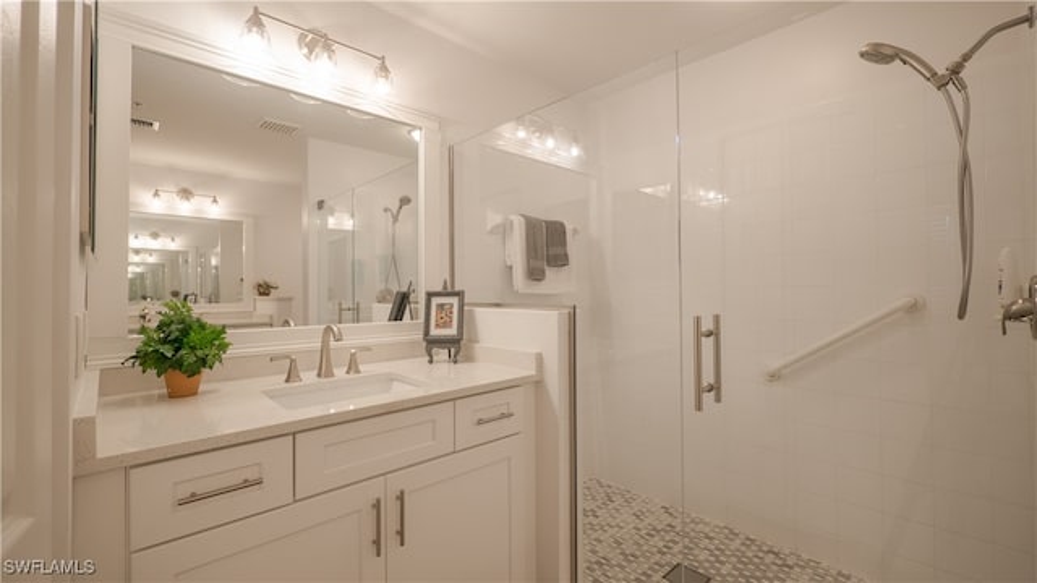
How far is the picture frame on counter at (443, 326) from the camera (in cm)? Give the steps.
Edges: (433, 290), (432, 363)
Physical size ≈ 31.4 cm
Apparent size = √((433 - 432)² + (363 - 290)²) = 73 px
Focal length ≈ 430 px
Distance from the camera = focal length · physical size / apparent size = 430 · 31.4 / 73 = 185.0 cm
